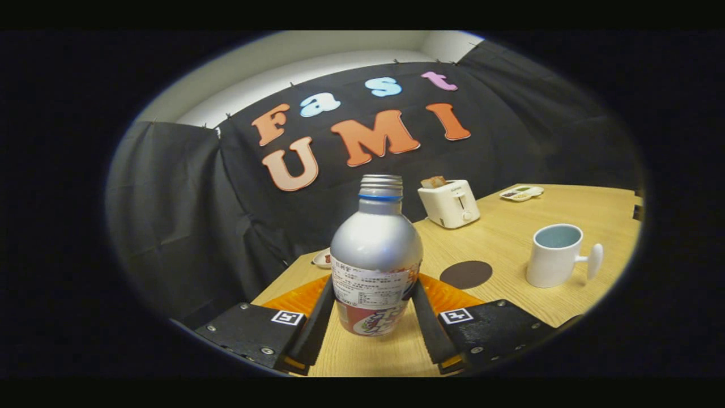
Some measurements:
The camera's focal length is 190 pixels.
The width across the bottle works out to 5.6 centimeters.
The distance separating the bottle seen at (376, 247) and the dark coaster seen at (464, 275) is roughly 28.3 centimeters.
